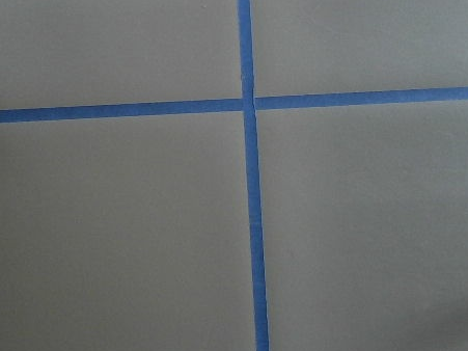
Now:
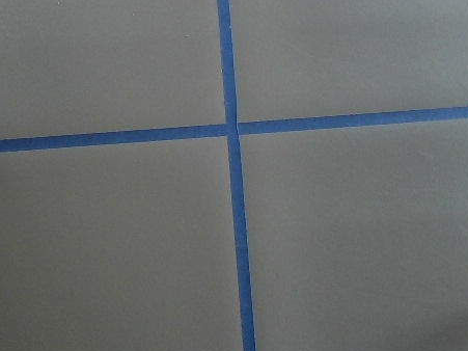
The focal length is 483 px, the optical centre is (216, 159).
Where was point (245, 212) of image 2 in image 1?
[260, 189]
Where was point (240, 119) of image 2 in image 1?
[257, 94]
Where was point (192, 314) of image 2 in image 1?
[204, 292]
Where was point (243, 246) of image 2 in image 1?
[257, 224]
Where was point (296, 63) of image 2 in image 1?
[316, 37]
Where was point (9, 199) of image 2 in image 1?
[18, 171]
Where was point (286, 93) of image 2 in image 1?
[305, 68]
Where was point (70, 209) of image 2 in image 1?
[80, 182]
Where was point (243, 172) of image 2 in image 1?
[259, 149]
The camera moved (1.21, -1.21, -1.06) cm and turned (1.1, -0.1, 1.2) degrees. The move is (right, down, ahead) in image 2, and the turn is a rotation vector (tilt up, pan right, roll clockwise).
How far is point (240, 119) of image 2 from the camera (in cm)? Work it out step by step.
Match in image 1: (257, 94)
Lens distortion: small
With the camera's turn undone = (257, 94) rotated by (-1.1, 0.1, -1.2) degrees = (256, 103)
Disparity in x = 256 - 240 = 16 px
Pixels from centre = 256 - 216 = 40 px
Depth = (focal length * move right - pixels from centre * move ahead) / disparity = (483 * 1.21 - 40 * (-1.06)) / 16 = (584.43 - (-42.4)) / 16 = 626.83 / 16 = 39.2 cm
